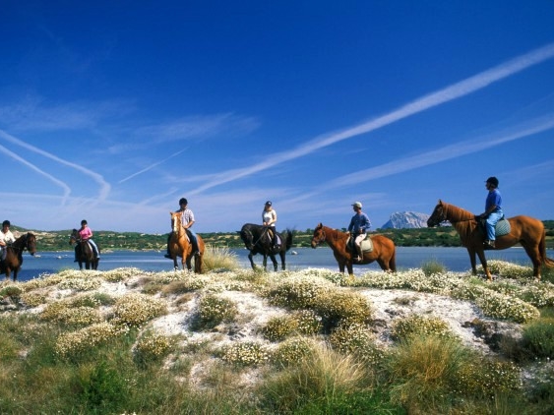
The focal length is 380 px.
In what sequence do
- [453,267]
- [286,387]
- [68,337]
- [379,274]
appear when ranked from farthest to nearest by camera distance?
[453,267], [379,274], [68,337], [286,387]

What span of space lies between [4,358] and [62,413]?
4.78 meters

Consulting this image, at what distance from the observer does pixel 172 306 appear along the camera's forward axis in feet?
38.3

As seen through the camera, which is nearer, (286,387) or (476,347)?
(286,387)

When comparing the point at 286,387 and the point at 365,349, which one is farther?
the point at 365,349

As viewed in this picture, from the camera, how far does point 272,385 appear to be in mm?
7026

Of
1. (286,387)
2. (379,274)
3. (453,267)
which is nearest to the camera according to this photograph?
(286,387)

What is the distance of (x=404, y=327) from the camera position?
8.67 meters

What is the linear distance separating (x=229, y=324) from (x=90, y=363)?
11.3 feet

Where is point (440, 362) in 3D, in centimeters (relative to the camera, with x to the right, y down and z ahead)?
(301, 287, 705)

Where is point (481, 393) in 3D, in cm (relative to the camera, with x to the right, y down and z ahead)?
(357, 326, 669)

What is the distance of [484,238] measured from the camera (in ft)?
44.6

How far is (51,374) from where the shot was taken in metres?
8.12

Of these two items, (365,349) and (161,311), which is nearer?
(365,349)

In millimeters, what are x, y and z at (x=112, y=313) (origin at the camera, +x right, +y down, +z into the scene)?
(-5131, 3309, 11501)

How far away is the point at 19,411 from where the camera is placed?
6636mm

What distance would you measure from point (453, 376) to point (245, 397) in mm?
3846

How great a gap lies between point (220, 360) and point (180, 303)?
371 centimetres

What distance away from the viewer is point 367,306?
32.3 feet

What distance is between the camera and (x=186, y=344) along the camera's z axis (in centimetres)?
923

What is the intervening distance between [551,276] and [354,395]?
11297 mm

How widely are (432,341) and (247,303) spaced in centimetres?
540

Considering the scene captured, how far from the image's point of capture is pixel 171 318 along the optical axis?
10.9 meters
